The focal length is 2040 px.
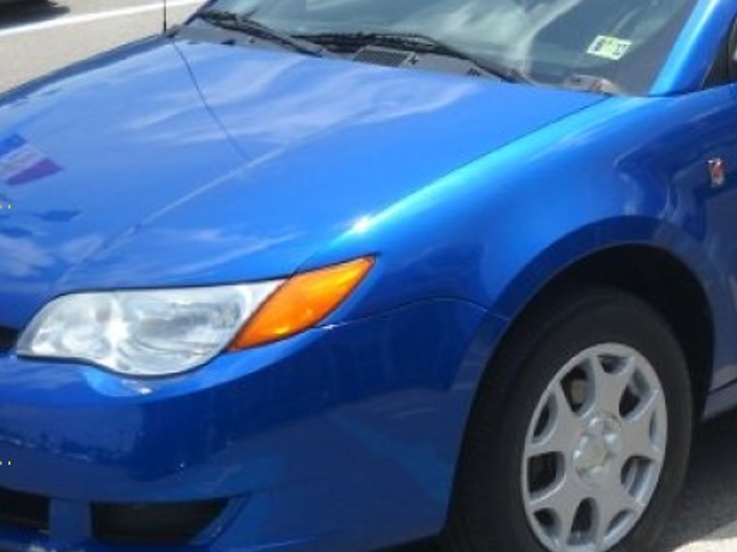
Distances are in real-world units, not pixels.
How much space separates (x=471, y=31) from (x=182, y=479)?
1.52m

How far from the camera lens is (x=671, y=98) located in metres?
4.40

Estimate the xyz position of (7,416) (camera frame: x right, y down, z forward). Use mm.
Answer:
(-661, 258, 3806)

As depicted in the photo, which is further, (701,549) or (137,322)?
(701,549)

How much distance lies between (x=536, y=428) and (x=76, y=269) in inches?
38.2

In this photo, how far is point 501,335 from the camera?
3.97 m

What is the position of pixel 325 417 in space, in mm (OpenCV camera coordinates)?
(-78, 261, 3769)

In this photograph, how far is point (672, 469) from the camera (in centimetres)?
439

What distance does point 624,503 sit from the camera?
4.29 m

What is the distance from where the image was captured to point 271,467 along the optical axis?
3748mm

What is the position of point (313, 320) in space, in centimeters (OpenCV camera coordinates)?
(-10, 8, 377)

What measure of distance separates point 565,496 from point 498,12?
1.25m

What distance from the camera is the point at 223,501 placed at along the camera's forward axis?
12.3ft

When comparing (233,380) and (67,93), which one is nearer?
(233,380)

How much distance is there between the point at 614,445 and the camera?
4.24 meters

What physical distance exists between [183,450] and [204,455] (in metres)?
0.04

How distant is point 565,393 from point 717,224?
556mm

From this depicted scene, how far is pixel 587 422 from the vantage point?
4.19 m

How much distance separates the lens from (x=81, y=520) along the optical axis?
3.82 metres

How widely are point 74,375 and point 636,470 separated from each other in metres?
1.26
